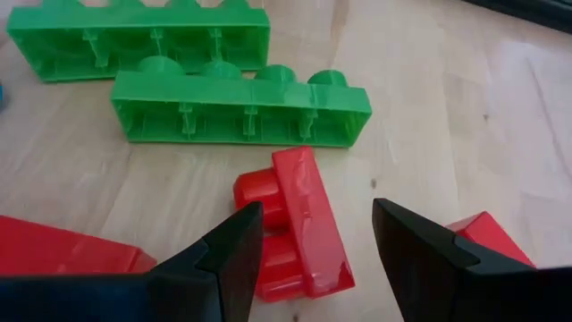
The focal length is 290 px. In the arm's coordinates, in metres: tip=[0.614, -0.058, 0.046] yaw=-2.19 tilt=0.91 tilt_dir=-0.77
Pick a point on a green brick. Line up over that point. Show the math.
Green brick: at (209, 107)
Spot straight below the gripper: (309, 219)
Gap right in the image: about -0.047 m
Gap up in the image: about 0.052 m
Image right, in the arm's axes = (cos(yaw), sin(yaw)) = (cos(-2.19), sin(-2.19)) = (-0.580, -0.814)
Image up, in the arm's axes = (-sin(yaw), cos(yaw)) = (0.814, -0.580)
Move = gap right * image right + gap up * image up = -0.047 * (-0.580, -0.814) + 0.052 * (0.814, -0.580) = (0.070, 0.008) m
New position = tip + move = (0.614, -0.058) + (0.070, 0.008) = (0.684, -0.050) m
Distance to move = sqrt(0.070^2 + 0.008^2) = 0.070 m
Lined up already (within 0.02 m)? 0.070 >= 0.02, so no
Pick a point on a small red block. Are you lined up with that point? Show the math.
Small red block: at (479, 228)
Spot straight below the gripper: (309, 219)
Gap right in the image: about 0.080 m
Gap up in the image: about 0.001 m
Image right, in the arm's axes = (cos(yaw), sin(yaw)) = (cos(-2.19), sin(-2.19)) = (-0.580, -0.814)
Image up, in the arm's axes = (-sin(yaw), cos(yaw)) = (0.814, -0.580)
Move = gap right * image right + gap up * image up = 0.080 * (-0.580, -0.814) + 0.001 * (0.814, -0.580) = (-0.046, -0.066) m
New position = tip + move = (0.614, -0.058) + (-0.046, -0.066) = (0.568, -0.124) m
Distance to move = sqrt((-0.046)^2 + (-0.066)^2) = 0.080 m
Lined up (within 0.02 m)? 0.080 >= 0.02, so no
